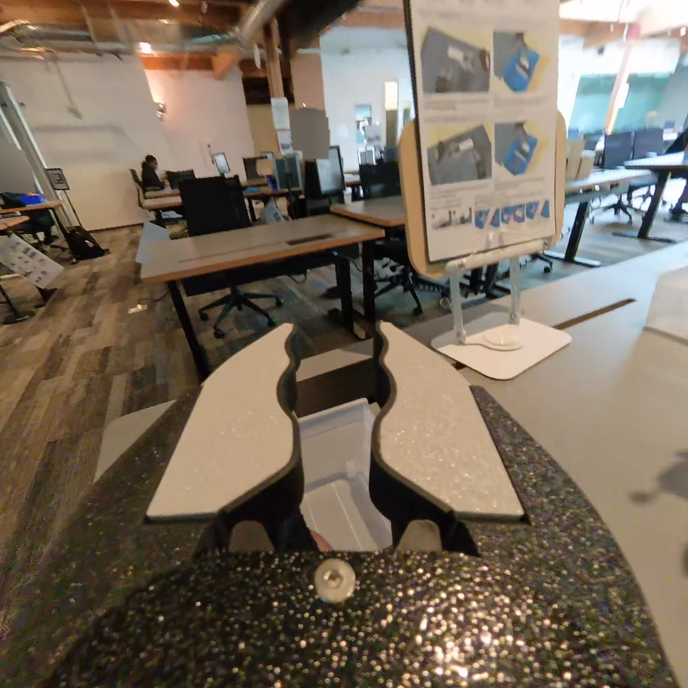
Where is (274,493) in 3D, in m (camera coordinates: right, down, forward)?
(-0.015, 0.031, 0.067)

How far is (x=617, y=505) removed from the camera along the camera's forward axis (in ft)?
1.127

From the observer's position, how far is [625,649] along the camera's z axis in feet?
0.147

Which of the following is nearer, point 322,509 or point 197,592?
point 197,592

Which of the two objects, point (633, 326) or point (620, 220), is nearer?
point (633, 326)

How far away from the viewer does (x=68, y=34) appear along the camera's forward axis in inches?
184.98

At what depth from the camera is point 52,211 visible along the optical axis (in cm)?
462.3

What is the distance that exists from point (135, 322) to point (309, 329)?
155.4 centimetres

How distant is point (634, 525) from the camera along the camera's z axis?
12.79 inches

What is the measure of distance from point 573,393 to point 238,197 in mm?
2738

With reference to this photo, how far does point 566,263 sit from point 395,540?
3728 millimetres

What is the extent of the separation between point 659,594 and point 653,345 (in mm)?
469

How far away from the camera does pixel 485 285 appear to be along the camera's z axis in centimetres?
280.8

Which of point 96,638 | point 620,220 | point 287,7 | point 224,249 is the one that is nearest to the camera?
point 96,638

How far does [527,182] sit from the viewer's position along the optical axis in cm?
58.8

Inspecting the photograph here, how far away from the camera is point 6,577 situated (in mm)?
1055

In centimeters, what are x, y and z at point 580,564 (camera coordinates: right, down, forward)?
(3.9, 3.6, 5.4)

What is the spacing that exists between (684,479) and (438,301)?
94.64 inches

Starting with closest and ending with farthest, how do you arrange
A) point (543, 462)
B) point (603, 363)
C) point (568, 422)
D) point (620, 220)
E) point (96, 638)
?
point (96, 638), point (543, 462), point (568, 422), point (603, 363), point (620, 220)

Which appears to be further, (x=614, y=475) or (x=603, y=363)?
(x=603, y=363)

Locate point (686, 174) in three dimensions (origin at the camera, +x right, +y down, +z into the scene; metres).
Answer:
(3.485, -1.721, 3.516)

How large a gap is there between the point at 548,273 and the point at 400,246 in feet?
4.993

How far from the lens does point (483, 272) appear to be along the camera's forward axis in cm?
300.8
